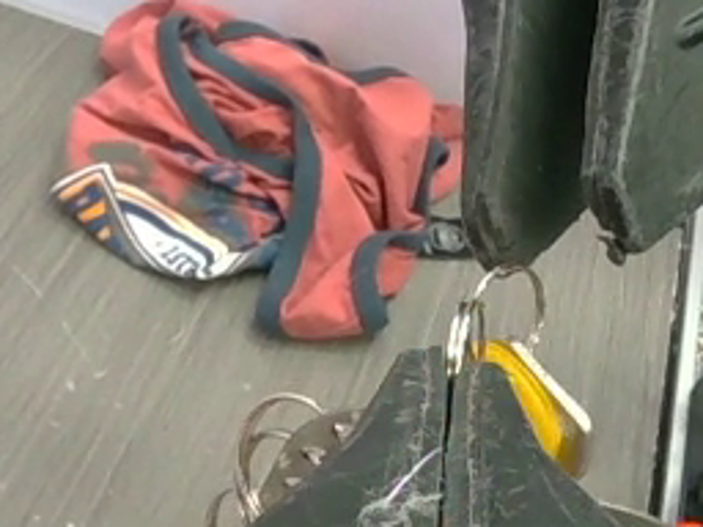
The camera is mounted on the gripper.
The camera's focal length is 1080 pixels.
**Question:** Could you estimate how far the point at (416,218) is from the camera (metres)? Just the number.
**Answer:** 0.714

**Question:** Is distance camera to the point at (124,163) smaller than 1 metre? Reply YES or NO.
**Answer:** YES

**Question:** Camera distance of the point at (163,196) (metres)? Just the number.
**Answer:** 0.680

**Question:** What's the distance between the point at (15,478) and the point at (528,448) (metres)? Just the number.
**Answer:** 0.505

